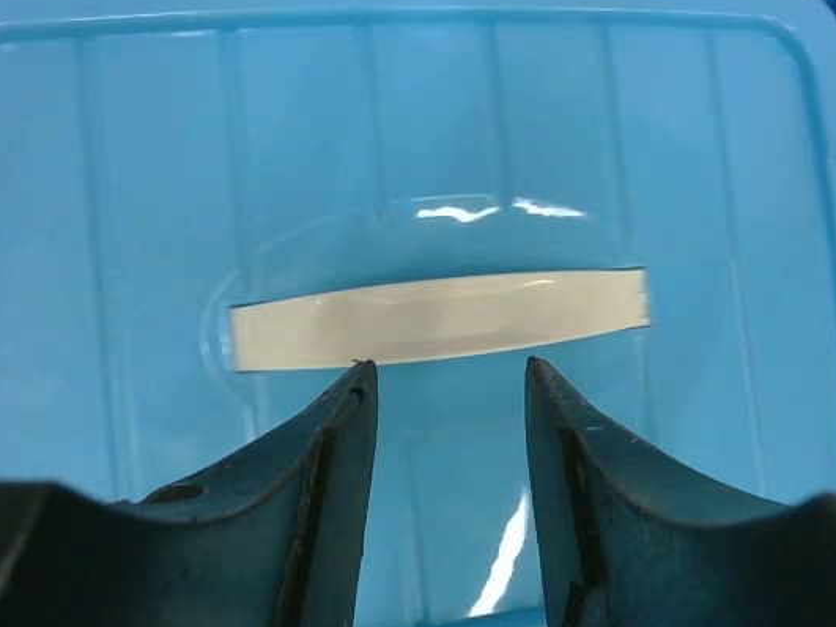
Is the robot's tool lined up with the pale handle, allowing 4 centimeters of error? Yes
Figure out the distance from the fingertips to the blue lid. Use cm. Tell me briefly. 12.9 centimeters from the fingertips.
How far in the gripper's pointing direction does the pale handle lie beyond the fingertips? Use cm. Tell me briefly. Roughly 3.9 centimeters ahead of the tips.
